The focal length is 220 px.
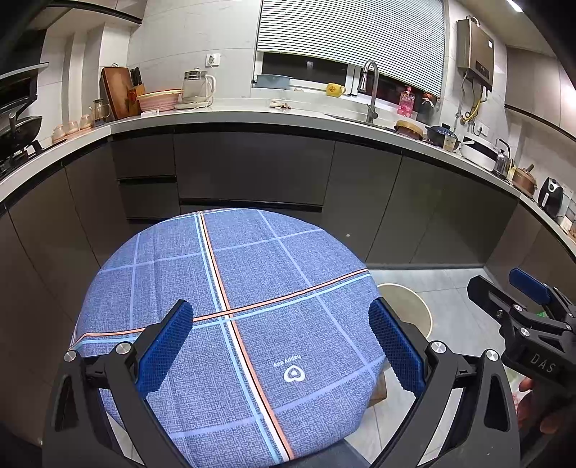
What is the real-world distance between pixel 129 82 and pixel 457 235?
2.37 meters

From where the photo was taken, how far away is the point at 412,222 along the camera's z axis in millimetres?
1074

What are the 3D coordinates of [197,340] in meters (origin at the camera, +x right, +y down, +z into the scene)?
(-0.120, 0.140, 0.275)

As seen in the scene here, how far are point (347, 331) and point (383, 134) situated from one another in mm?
829

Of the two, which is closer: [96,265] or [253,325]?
[253,325]

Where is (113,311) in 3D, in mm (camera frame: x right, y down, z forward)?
(-284, 116, 277)

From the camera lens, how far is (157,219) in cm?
100.3

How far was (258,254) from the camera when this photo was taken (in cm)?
44.0

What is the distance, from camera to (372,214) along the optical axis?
1.04 metres

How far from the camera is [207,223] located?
509 mm

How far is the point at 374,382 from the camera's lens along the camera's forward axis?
243mm

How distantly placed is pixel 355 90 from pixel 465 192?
99.7cm

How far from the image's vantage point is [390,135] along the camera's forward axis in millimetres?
786

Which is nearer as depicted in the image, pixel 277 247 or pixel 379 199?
pixel 277 247

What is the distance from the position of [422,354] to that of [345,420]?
0.738 ft

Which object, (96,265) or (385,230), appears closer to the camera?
(96,265)

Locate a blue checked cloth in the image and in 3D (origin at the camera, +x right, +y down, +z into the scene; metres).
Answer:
(223, 288), at (-0.100, 0.079, 0.361)

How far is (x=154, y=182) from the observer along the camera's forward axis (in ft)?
2.90
